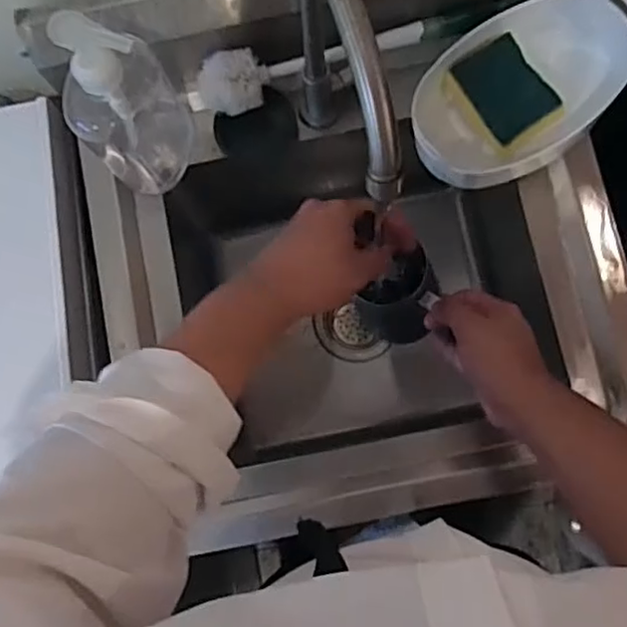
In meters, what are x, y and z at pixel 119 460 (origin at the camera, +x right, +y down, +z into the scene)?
(-0.110, 0.083, 0.369)

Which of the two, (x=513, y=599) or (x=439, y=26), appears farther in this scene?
(x=439, y=26)

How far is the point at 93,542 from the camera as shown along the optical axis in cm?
34.6

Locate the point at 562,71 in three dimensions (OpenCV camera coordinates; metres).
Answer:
(0.245, -0.238, 0.638)

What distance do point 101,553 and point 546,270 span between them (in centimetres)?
46.8

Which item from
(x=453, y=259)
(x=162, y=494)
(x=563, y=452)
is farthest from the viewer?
(x=453, y=259)

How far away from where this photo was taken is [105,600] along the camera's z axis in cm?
32.5

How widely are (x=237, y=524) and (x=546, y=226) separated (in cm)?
41.7

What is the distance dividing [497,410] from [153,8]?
46.8cm

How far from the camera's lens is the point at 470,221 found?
0.842 meters

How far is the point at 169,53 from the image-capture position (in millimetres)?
660

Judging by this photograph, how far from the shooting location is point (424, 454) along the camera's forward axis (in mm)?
652

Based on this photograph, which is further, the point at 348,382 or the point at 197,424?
the point at 348,382

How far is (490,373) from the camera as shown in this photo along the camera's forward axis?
513 millimetres

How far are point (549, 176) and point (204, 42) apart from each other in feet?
1.167

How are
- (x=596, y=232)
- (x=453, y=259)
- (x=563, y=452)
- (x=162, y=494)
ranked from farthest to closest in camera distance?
(x=453, y=259)
(x=596, y=232)
(x=563, y=452)
(x=162, y=494)

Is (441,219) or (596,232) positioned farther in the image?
(441,219)

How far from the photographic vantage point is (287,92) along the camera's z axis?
64.6cm

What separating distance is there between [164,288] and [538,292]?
1.201 feet

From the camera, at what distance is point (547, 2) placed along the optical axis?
612 mm

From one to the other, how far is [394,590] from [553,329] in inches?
16.42

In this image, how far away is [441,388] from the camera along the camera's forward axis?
0.842 metres

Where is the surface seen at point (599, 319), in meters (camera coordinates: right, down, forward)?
(0.270, 0.006, 0.613)
